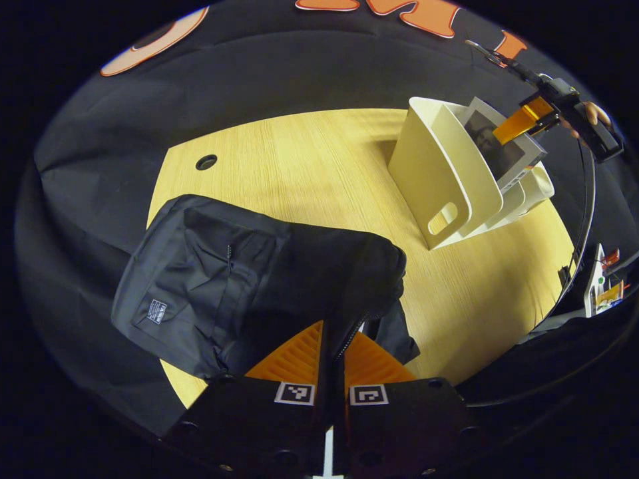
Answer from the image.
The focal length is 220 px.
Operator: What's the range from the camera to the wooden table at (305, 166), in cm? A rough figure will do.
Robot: 38 cm
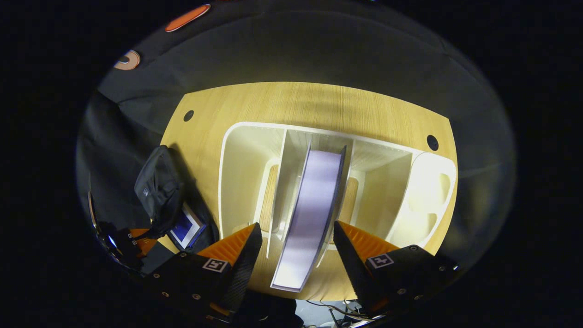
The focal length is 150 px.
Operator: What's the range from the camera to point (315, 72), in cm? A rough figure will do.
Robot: 32 cm
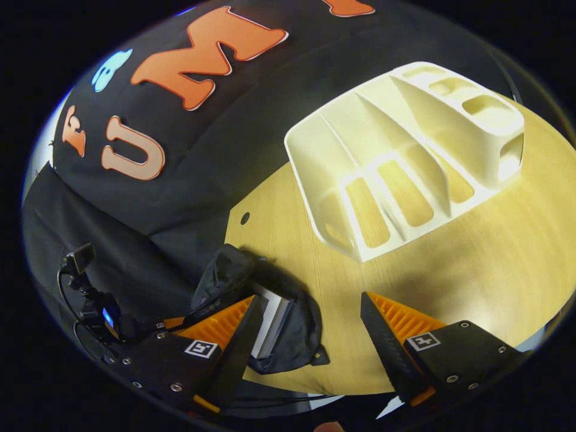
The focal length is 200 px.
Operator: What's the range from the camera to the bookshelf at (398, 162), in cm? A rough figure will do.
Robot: 32 cm
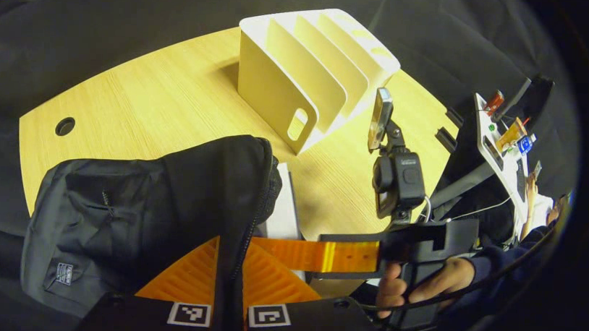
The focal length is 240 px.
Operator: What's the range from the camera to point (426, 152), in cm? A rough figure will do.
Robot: 51 cm
